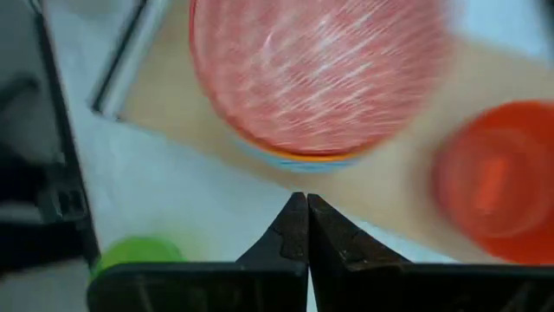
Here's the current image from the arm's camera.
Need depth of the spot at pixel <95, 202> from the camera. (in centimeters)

Depth: 41cm.

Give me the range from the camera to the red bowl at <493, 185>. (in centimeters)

About 24cm.

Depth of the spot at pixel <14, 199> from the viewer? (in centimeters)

Around 38cm.

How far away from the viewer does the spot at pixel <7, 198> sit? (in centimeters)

It's roughly 38cm from the lens.

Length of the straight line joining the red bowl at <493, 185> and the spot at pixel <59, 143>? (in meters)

They're about 0.54m apart.

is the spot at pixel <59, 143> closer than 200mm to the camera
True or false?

False.

